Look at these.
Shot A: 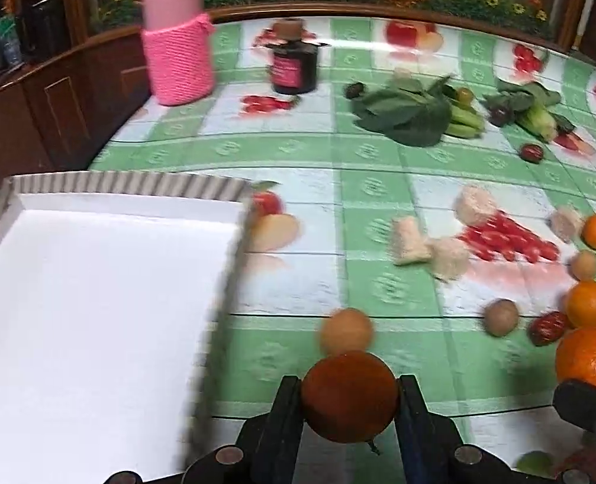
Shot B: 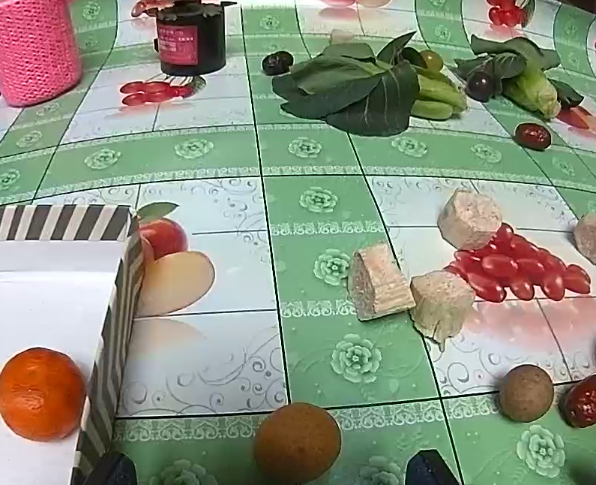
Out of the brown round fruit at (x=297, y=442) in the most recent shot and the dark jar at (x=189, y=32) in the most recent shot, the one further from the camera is the dark jar.
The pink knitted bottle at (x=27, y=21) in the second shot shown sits 28.8 centimetres from the camera.
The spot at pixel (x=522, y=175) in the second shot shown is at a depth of 28.5 centimetres.
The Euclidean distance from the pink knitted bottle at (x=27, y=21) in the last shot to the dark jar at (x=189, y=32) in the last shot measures 13.1 centimetres.
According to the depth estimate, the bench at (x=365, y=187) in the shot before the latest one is 27.7 centimetres from the camera.
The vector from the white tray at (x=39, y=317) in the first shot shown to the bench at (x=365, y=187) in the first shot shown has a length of 25.1 centimetres.
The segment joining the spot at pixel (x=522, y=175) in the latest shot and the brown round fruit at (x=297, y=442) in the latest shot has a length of 24.3 centimetres.
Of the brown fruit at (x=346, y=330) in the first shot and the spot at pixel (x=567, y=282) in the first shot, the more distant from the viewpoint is the spot at pixel (x=567, y=282) in the first shot.
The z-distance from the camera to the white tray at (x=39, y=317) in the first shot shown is 18.9 centimetres.
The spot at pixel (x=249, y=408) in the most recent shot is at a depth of 15.6 centimetres.
